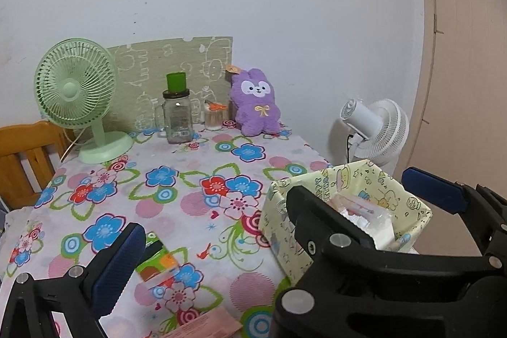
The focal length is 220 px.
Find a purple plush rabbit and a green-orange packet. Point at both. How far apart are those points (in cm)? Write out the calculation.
Purple plush rabbit: at (257, 104), depth ≈ 61.4 cm
Green-orange packet: at (157, 261), depth ≈ 25.1 cm
Difference across the image ≈ 33.0 cm
Depth difference = 61.4 - 25.1 = 36.3 cm
Total distance = sqrt(difference across the image^2 + depth difference^2) = sqrt(33.0^2 + 36.3^2) = 49.1 cm
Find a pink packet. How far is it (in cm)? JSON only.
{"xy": [198, 337], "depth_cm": 17.9}
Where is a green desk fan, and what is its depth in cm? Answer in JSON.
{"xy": [75, 90], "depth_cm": 36.1}
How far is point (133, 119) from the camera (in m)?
0.653
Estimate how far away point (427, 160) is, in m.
0.877
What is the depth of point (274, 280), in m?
0.256
